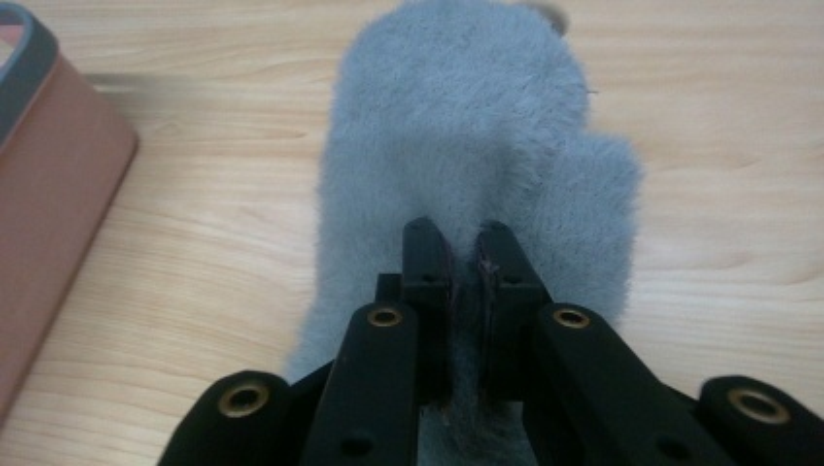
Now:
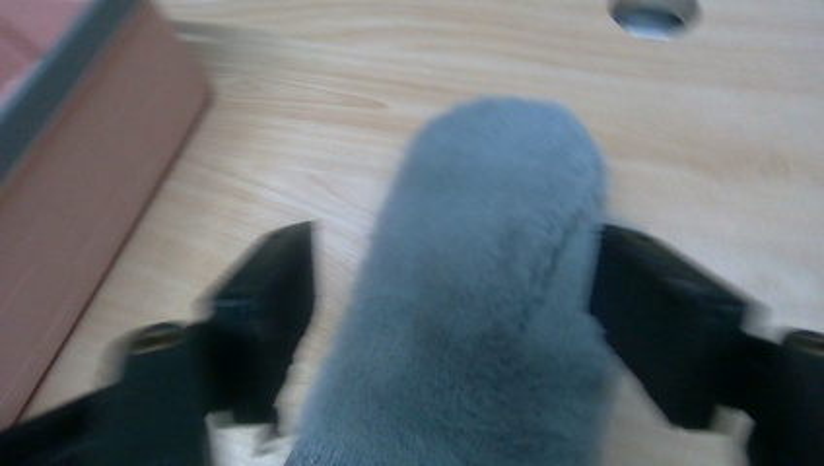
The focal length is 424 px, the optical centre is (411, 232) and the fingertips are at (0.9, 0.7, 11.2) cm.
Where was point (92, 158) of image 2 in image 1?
[21, 217]
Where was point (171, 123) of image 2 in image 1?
[100, 173]
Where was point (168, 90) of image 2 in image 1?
[92, 142]
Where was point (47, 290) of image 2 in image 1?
out of view
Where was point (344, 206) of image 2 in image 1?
[278, 232]
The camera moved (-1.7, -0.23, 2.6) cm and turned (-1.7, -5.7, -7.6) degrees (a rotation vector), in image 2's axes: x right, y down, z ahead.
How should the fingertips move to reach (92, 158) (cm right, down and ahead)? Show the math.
Match in image 1: (21, 217)
Lens distortion: small
Corrected for the turn = (21, 217) rotated by (1.7, 5.7, 7.6) degrees = (97, 161)
Parallax in x = 97 - 92 = 5 px, too small to triangulate
Estimated depth ≈ 20.7 cm
Right of the camera ≈ -15.8 cm
Down from the camera ≈ -3.7 cm
Offset = (right, down, depth) - fingertips = (-15.8, -3.7, 20.7) - (0.9, 0.7, 11.2) = (-16.7, -4.4, 9.5) cm
Between the fingers? no
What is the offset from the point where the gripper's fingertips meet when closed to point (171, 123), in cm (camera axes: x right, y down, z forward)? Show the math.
Match in image 1: (100, 173)
Lens distortion: small
Corrected for the turn = (100, 173) rotated by (1.7, 5.7, 7.6) degrees = (169, 129)
Parallax in y = 129 - 123 = 6 px, too small to triangulate
Estimated depth ≈ 25.1 cm
Right of the camera = (x - centre x) * depth / focal length = (171 - 411) * 25.1 / 424 = -14.2 cm
Down from the camera = (y - centre y) * depth / focal length = (123 - 232) * 25.1 / 424 = -6.5 cm
Offset = (right, down, depth) - fingertips = (-14.2, -6.5, 25.1) - (0.9, 0.7, 11.2) = (-15.1, -7.2, 13.9) cm
Between the fingers? no
